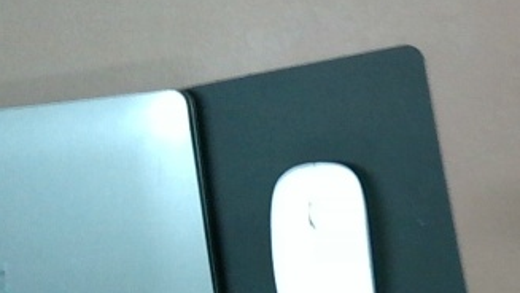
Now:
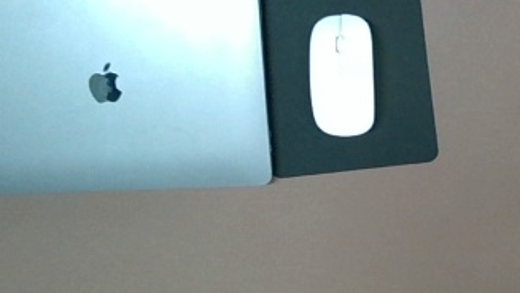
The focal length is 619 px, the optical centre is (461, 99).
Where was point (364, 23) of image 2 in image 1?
[352, 174]
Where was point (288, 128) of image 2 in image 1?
out of view
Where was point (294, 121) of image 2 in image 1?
out of view
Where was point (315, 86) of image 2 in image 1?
[281, 278]
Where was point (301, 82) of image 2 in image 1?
[266, 264]
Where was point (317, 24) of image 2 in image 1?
[280, 182]
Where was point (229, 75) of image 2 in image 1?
[160, 262]
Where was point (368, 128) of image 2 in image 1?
out of view
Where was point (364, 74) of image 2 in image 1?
[356, 253]
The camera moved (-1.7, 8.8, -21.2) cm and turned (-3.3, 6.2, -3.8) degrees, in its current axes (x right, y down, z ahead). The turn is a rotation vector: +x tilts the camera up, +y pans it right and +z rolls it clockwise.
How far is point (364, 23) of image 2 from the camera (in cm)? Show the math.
Same point in image 1: (352, 174)
Lens distortion: small
Without the rotation = (352, 174) rotated by (3.3, -6.2, 3.8) degrees = (278, 130)
Parallax in y = 130 - 23 = 107 px
Pixels from centre = 130 - 99 = 31 px
Depth = (focal length * move down - pixels from centre * move ahead) / parallax = (619 * 8.8 - 31 * (-21.2)) / 107 = (5447.2 - (-657.2)) / 107 = 6104.4 / 107 = 57.1 cm
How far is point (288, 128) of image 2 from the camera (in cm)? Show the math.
Same point in image 1: out of view, so can't triangulate
Depth by eye ~ 59.1 cm
